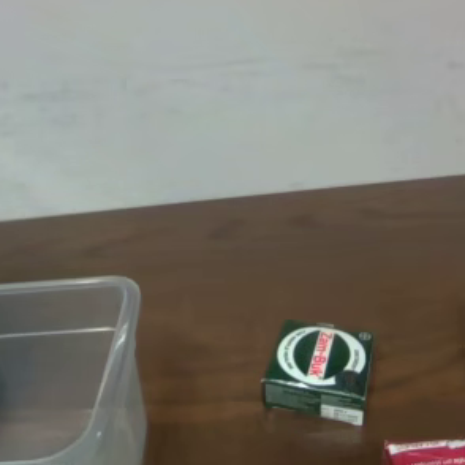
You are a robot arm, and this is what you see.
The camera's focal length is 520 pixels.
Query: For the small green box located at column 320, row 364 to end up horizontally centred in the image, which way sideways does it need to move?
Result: left
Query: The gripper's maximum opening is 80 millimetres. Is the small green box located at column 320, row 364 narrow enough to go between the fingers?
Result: yes
